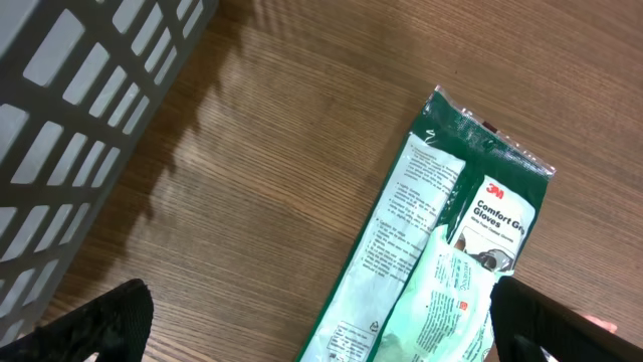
Please estimate how far the grid at (x=94, y=53) lies ahead of the gripper tips along its pointing axis.
7.3 centimetres.

Please estimate how far the packet at (x=454, y=162) lies ahead of the gripper tips along its pointing axis.
17.9 centimetres.

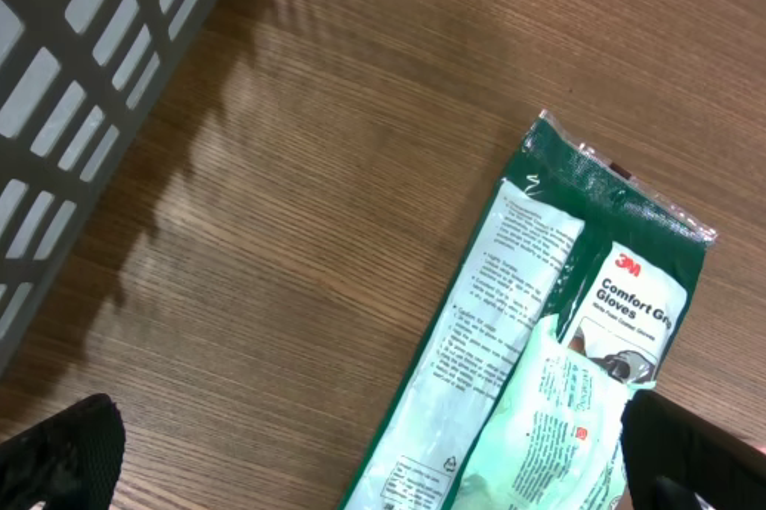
Please estimate how far the packet at (x=552, y=263) lies ahead of the gripper tips along its pointing axis.
16.4 centimetres.

Please estimate how far the grid at (x=39, y=62) lies ahead of the gripper tips along its pointing axis.
7.3 centimetres.

